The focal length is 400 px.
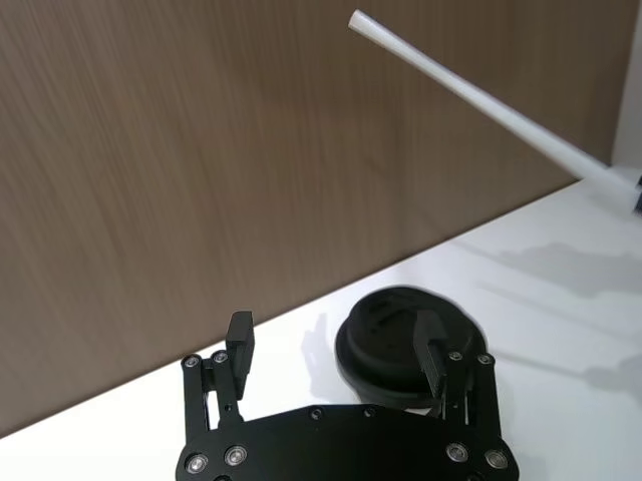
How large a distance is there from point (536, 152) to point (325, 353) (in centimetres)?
43.5

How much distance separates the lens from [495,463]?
10.4cm

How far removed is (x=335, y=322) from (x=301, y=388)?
8.5 centimetres

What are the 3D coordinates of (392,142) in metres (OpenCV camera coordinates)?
(0.079, -0.109, 0.431)

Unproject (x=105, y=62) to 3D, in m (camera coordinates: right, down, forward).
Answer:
(-0.152, -0.128, 0.278)

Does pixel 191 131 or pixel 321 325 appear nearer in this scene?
pixel 191 131

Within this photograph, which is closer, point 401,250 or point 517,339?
point 517,339

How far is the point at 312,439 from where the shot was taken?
11.7cm

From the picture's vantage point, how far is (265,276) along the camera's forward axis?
416mm

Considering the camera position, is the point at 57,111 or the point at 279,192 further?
the point at 279,192

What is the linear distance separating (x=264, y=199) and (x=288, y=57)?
129 millimetres

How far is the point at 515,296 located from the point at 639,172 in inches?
16.07

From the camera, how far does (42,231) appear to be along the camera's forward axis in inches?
11.74

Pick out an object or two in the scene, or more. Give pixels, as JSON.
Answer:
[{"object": "lid", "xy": [396, 336]}]

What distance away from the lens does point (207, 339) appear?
0.410 meters

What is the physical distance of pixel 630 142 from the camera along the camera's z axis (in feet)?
2.071

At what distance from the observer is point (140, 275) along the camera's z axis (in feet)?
1.148

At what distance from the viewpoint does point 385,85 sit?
0.399m
